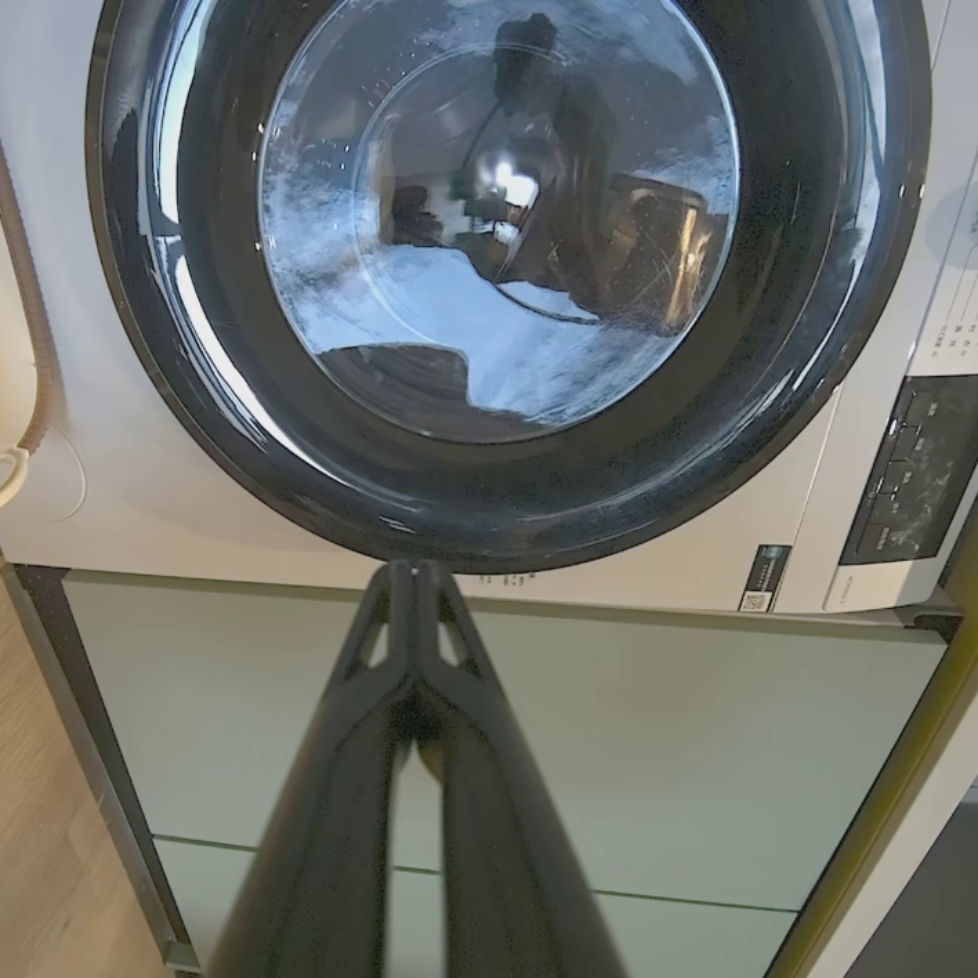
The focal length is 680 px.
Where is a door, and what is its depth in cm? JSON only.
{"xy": [500, 497], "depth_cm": 48.6}
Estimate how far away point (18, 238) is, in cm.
47.8
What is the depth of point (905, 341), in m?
0.422
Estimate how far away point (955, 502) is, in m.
0.478
